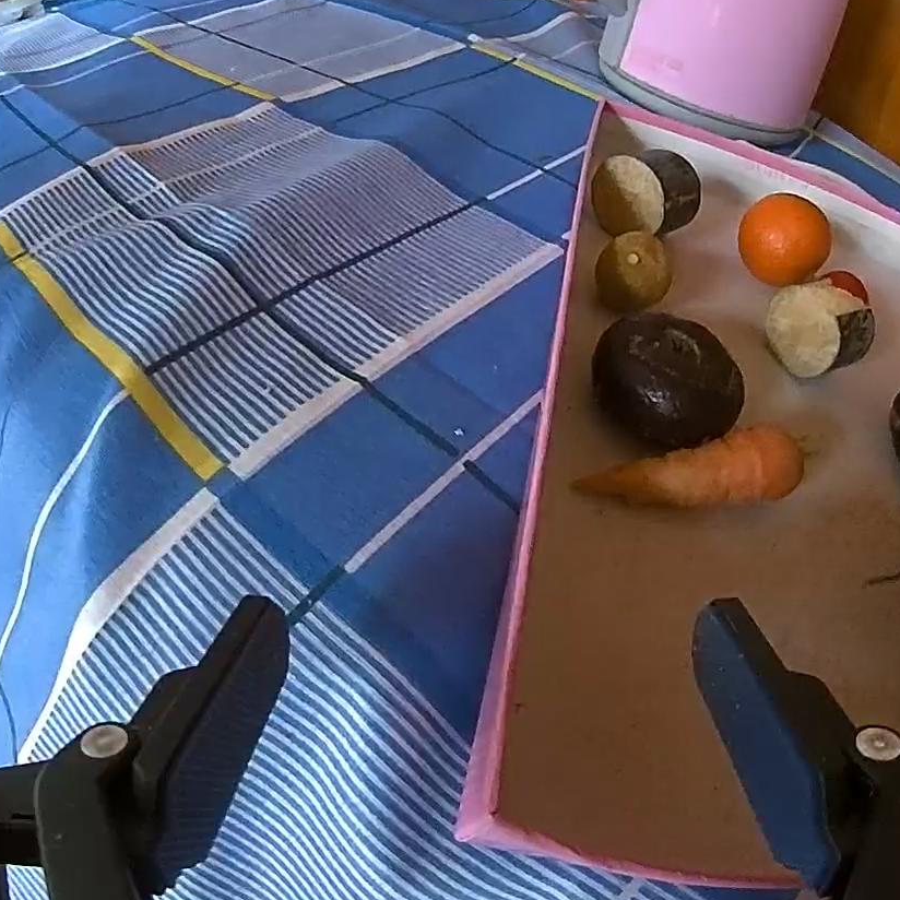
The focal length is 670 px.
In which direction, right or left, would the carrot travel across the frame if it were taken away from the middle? right
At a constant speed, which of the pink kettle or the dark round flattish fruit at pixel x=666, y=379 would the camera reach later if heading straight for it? the pink kettle
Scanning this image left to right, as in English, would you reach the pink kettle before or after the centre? after
